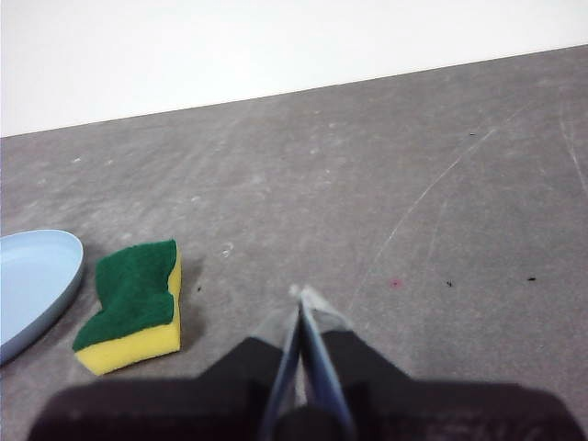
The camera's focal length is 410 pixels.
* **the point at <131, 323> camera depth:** 10.6 in
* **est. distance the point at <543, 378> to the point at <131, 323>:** 9.6 in
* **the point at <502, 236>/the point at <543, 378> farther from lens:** The point at <502, 236>
